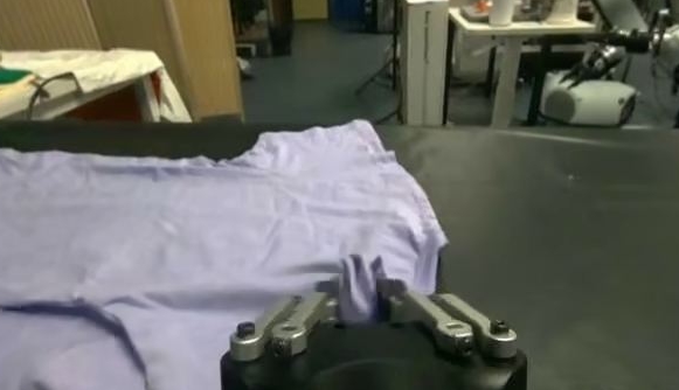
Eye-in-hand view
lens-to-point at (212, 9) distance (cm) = 216
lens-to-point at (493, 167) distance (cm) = 40
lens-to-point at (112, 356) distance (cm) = 26
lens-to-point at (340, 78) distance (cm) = 321
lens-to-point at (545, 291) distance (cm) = 26
